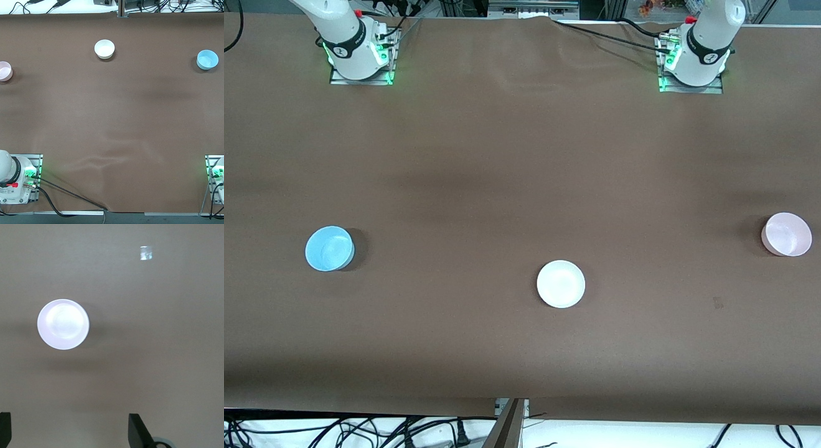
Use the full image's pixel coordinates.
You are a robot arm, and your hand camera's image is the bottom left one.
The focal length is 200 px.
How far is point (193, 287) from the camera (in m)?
0.487
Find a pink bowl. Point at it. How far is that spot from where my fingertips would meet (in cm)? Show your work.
Where the fingertips would meet: pixel (70, 417), depth ~ 16.4 cm
Pink bowl: pixel (63, 324), depth ~ 50.7 cm
Forward = object depth - fingertip depth = 50.7 - 16.4 = 34.3 cm
Right of the fingertips ~ -4.0 cm
Down from the fingertips ~ -10.6 cm
Total distance = sqrt(forward**2 + right**2 + down**2) = sqrt(34.3**2 + (-4.0)**2 + (-10.6)**2) = 36.1 cm
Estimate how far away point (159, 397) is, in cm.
56.9
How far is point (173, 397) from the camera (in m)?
0.569
